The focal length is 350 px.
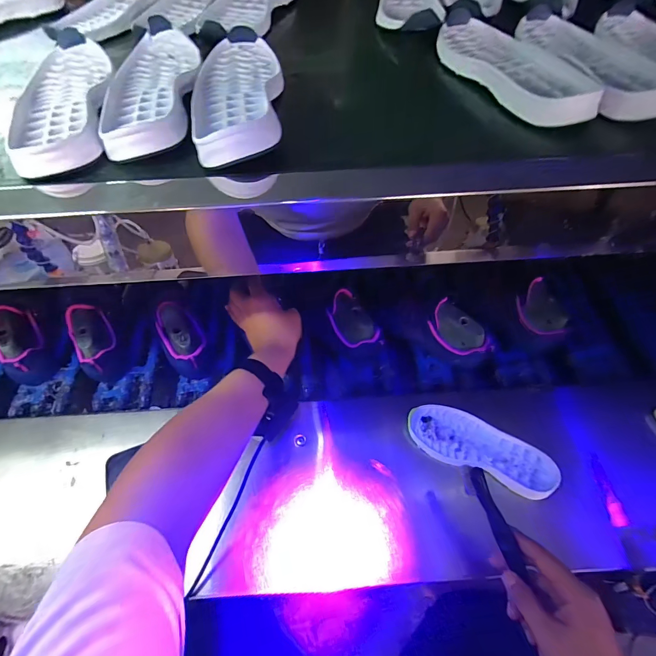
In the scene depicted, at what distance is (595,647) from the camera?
0.31 meters

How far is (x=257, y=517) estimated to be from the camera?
46.6 centimetres

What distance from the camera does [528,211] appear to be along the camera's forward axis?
0.86m

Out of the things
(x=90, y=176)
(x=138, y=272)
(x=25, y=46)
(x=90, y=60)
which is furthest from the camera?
(x=138, y=272)

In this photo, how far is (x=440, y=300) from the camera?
0.59m

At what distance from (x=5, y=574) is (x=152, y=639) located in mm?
396

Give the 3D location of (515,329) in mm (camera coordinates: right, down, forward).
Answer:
(335, 3, 622)

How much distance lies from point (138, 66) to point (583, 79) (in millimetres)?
521

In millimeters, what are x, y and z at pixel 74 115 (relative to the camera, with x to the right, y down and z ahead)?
(-266, -223, 365)

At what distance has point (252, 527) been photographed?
45.5cm

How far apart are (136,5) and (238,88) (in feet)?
1.18

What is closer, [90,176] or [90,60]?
[90,176]

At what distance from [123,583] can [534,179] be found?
0.52 m

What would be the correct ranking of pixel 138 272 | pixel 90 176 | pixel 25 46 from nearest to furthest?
1. pixel 90 176
2. pixel 25 46
3. pixel 138 272

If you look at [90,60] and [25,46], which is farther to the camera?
[25,46]

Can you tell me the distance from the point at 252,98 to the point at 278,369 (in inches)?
12.24

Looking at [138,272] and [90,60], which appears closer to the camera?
[90,60]

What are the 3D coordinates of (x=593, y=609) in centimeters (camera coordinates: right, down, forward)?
(24.9, 26.4, 32.6)

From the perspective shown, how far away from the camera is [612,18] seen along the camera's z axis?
0.50 meters

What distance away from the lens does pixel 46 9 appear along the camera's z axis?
58.0 cm

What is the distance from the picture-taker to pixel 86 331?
22.36 inches

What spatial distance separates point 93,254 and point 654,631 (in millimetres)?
1145

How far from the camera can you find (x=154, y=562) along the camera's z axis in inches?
9.55
